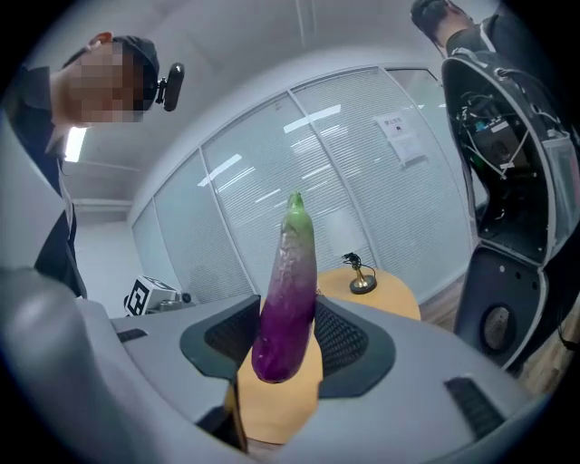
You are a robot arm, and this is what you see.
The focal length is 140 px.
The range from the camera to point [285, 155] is 107 centimetres.
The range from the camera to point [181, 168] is 130 centimetres.
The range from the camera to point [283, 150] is 107 centimetres.
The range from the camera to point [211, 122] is 116 centimetres.
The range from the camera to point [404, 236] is 94 centimetres.
